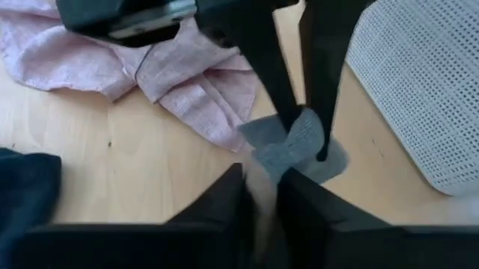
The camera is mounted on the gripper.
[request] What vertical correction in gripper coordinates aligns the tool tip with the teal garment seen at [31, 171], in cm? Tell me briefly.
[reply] Move the gripper 2.5 cm down.
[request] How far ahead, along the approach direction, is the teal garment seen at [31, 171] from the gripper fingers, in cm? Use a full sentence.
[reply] The fingertips would draw even with the teal garment seen at [31, 171] after a forward move of 4.7 cm.
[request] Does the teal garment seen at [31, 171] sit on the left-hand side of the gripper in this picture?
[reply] yes
